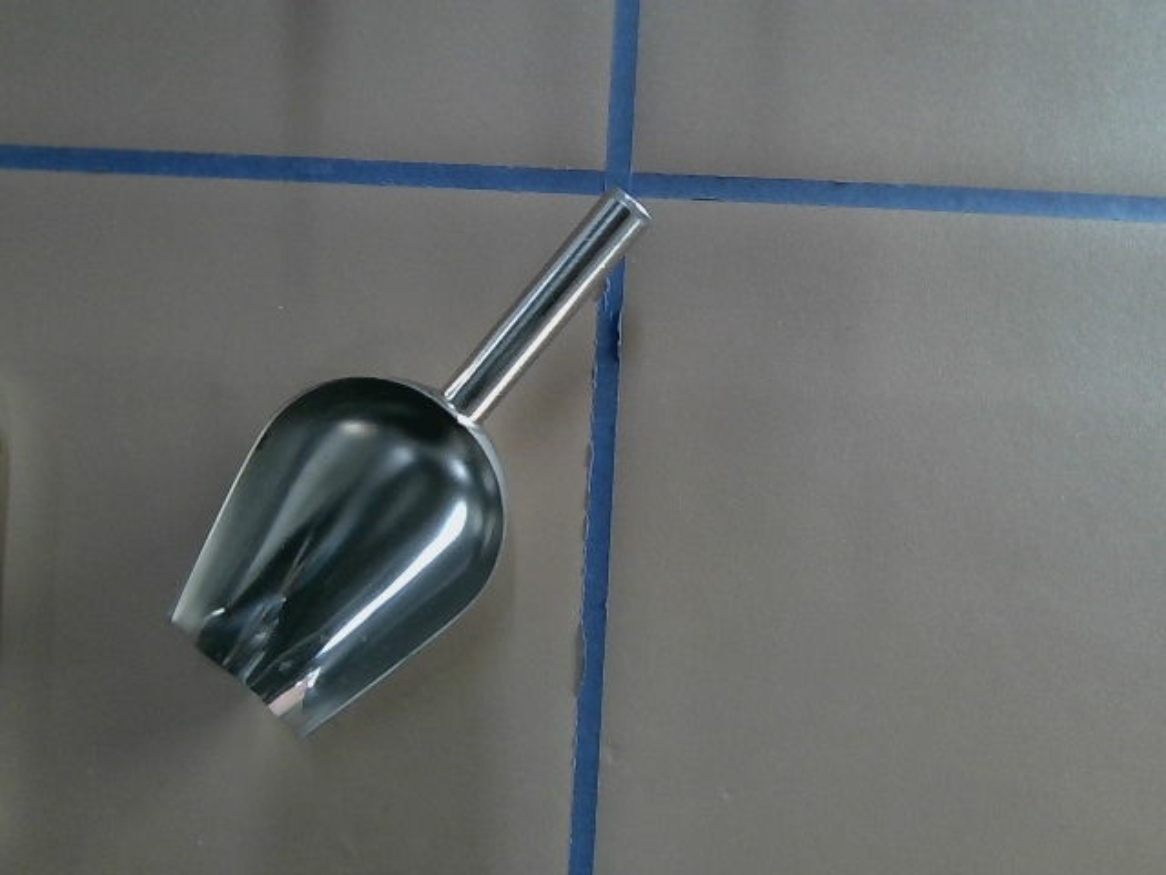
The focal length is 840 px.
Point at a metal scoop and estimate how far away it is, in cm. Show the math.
Pixel: (347, 545)
Opposite edges: (234, 675), (634, 199)
Apparent span = √((634 − 234)² + (675 − 199)²) = 622 px
Actual span ≈ 23.1 cm
Depth = focal length × actual span / apparent span = 840 × 23.1 / 622 = 31.2 cm
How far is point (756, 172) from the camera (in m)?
0.346
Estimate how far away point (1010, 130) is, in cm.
34.6
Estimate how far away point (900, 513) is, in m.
0.346
